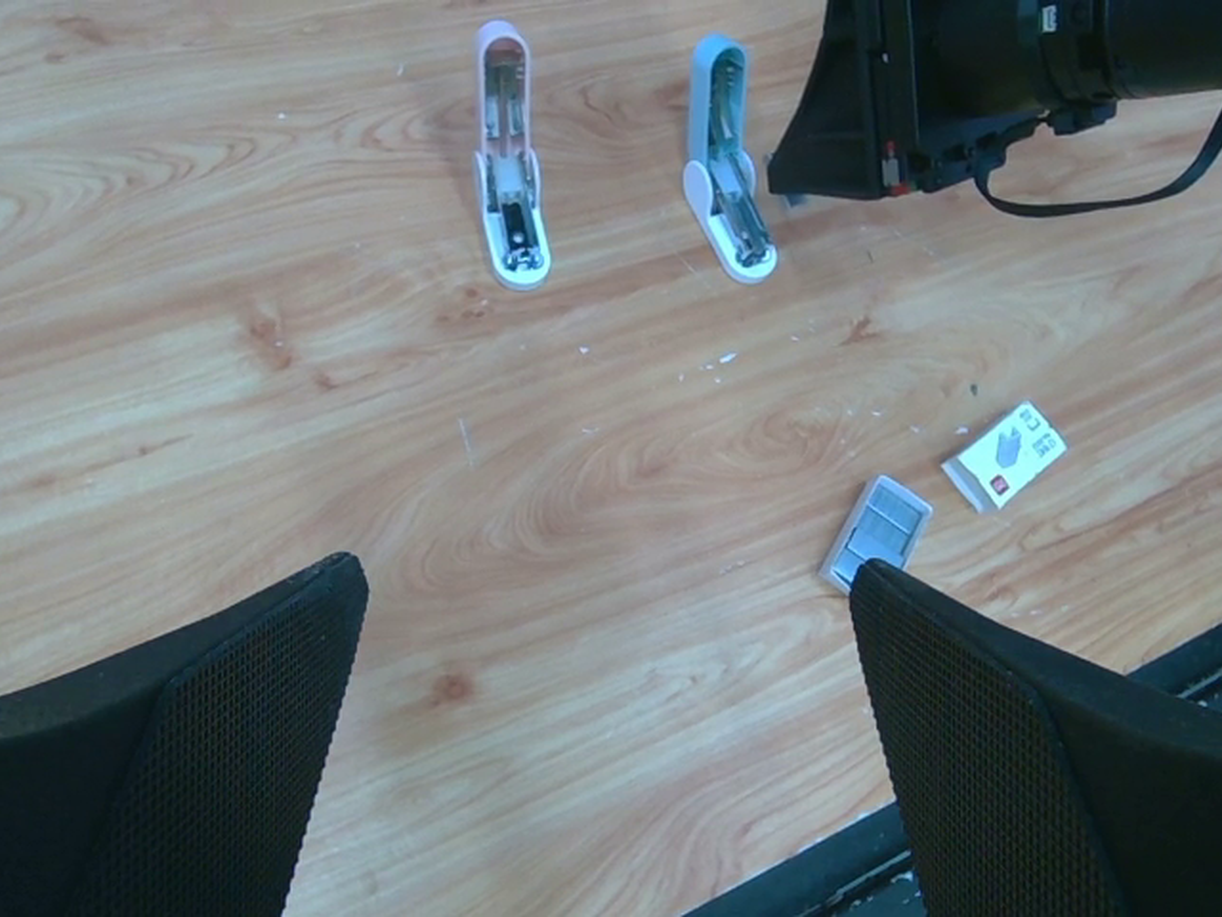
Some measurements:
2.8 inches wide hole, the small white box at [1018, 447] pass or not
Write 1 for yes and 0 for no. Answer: 1
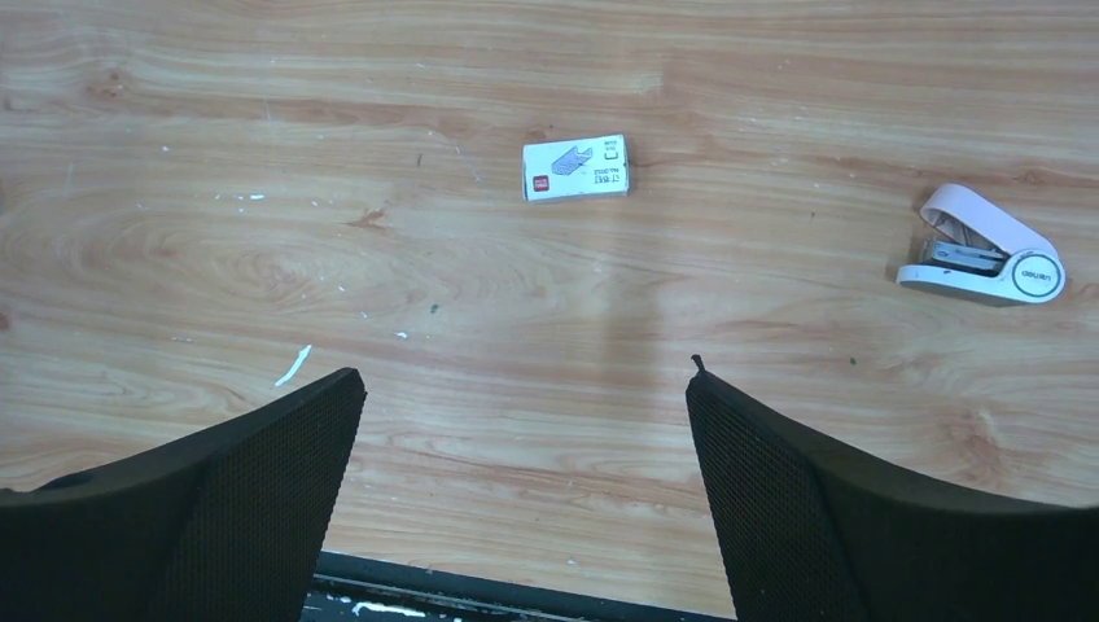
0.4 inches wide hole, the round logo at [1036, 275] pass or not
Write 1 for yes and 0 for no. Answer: 0
